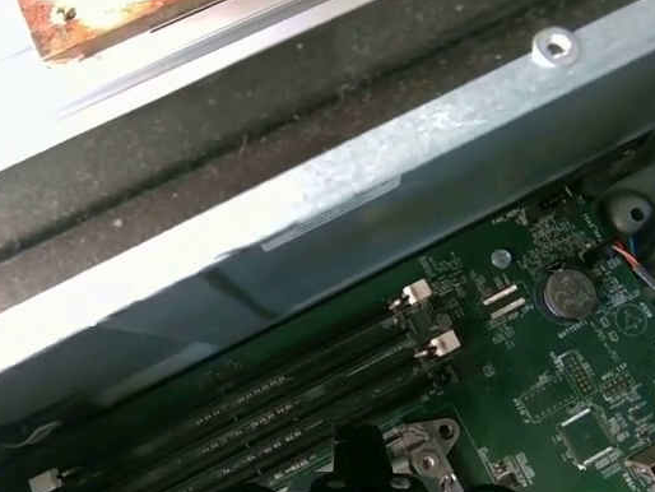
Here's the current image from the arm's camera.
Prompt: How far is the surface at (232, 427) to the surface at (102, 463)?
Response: About 49 mm

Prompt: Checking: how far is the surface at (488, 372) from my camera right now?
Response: About 190 mm

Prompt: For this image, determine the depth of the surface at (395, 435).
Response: About 184 mm

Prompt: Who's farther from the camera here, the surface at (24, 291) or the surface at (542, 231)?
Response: The surface at (542, 231)

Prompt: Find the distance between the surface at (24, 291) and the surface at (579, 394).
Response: About 194 mm

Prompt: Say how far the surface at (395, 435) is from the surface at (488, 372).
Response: About 42 mm

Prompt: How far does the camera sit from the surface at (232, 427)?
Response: About 186 mm

